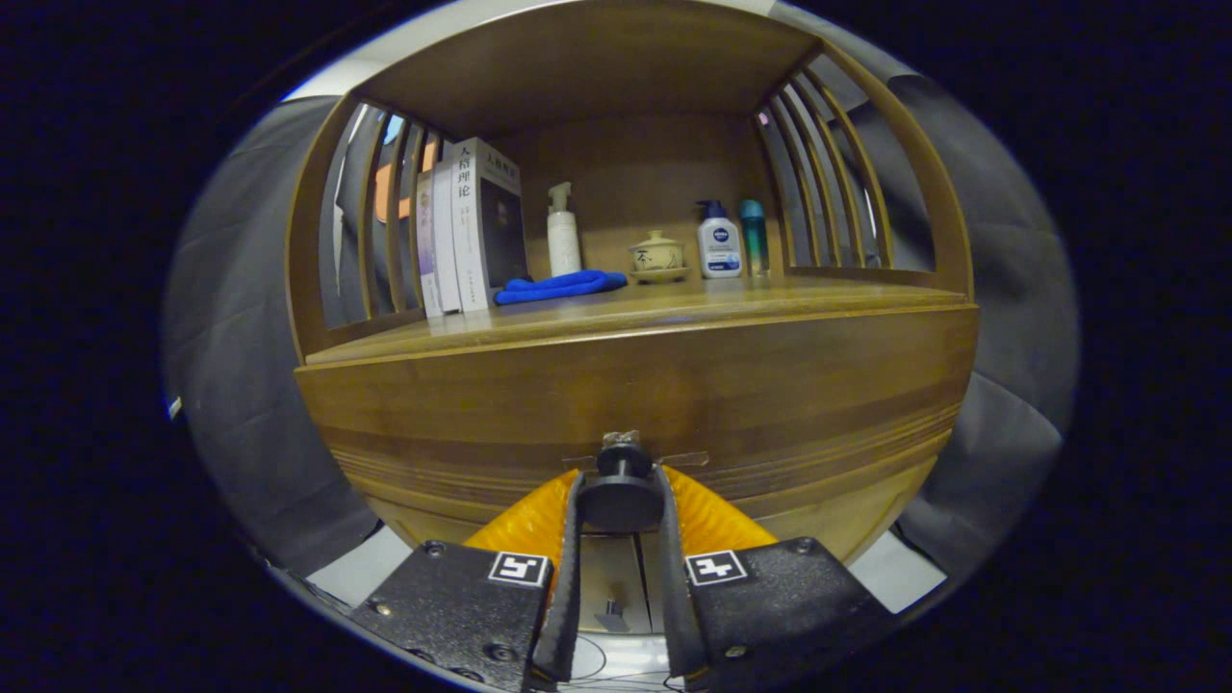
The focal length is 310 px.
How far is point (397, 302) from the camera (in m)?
0.293
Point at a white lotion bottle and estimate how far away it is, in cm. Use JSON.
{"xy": [718, 241], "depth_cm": 41.3}
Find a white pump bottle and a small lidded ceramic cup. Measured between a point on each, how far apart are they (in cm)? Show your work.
White pump bottle: pixel (563, 235), depth: about 41.5 cm
Small lidded ceramic cup: pixel (656, 255), depth: about 39.1 cm
Gap in the image plane: about 13.9 cm
Depth gap = 41.5 - 39.1 = 2.4 cm
Distance = sqrt(gap in the image plane^2 + depth gap^2) = sqrt(13.9^2 + 2.4^2) = 14.1 cm
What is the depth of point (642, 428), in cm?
14.5
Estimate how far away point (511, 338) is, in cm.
14.0
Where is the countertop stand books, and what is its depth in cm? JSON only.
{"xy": [466, 232], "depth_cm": 30.8}
